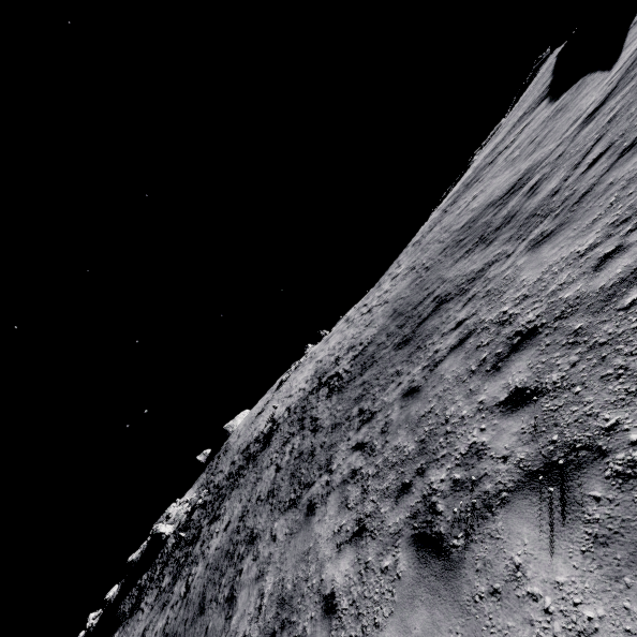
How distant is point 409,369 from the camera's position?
931 cm

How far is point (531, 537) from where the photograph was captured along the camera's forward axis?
2.69 metres

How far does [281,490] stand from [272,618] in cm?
627

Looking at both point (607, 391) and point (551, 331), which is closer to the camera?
point (607, 391)

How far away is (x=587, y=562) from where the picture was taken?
2.20 m

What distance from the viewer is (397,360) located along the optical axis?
433 inches

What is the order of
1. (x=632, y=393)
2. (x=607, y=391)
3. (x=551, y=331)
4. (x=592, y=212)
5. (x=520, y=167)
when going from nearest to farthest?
(x=632, y=393) < (x=607, y=391) < (x=551, y=331) < (x=592, y=212) < (x=520, y=167)

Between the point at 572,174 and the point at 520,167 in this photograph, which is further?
the point at 520,167

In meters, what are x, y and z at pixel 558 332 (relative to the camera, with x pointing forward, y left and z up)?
(4.00, -2.81, -0.17)

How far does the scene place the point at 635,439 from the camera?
94.4 inches

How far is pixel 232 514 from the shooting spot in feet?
61.1

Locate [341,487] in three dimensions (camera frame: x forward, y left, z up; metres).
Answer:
(7.99, -0.55, -3.93)

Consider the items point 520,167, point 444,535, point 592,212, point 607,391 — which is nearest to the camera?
point 607,391

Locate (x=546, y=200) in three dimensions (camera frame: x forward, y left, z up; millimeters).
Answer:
(8195, -5468, 2837)

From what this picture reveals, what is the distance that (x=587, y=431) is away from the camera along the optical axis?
2.81m

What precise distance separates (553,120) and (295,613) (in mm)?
17760

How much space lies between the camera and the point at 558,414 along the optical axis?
3.23 meters

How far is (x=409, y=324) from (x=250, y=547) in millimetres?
9501

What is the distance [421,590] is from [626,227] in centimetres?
472

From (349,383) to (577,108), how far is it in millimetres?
12785

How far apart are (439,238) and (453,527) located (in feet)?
58.4

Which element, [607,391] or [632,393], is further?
[607,391]

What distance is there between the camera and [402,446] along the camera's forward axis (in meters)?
6.27
